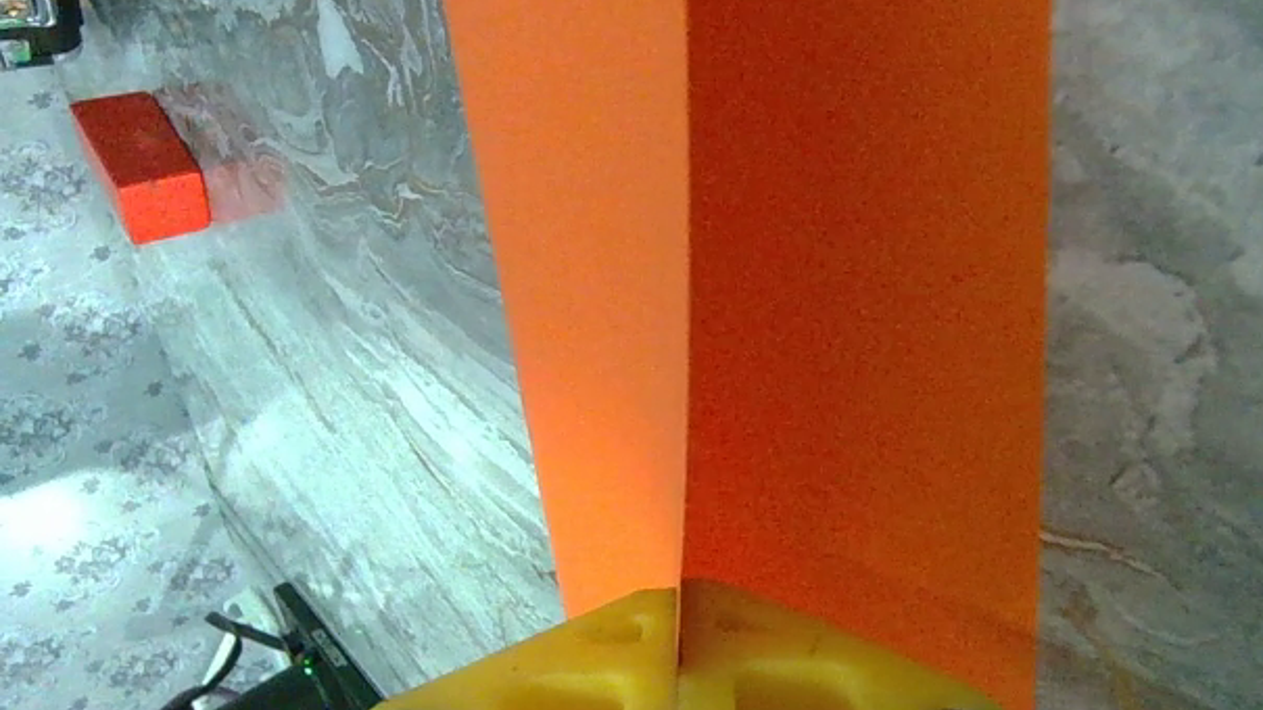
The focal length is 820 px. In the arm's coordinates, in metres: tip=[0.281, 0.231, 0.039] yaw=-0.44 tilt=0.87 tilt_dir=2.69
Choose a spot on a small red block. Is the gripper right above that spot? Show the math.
Small red block: at (147, 168)
Where the gripper would land: (773, 562)
Gap right in the picture ≈ -0.311 m
Gap up in the picture ≈ -0.002 m
Picture right, in the arm's axes = (cos(yaw), sin(yaw)) = (cos(-0.44), sin(-0.44)) = (0.905, -0.426)
Picture up, in the arm's axes = (-sin(yaw), cos(yaw)) = (0.426, 0.905)
Move = gap right × picture right + gap up × picture up = -0.311 × (0.905, -0.426) + (-0.002) × (0.426, 0.905) = (-0.282, 0.131) m
Target = tip + move = (0.281, 0.231) + (-0.282, 0.131) = (-0.001, 0.362) m
Distance to move = √((-0.282)² + 0.131²) = 0.311 m
Lined up (within 0.02 m)? 0.311 ≥ 0.02, so no
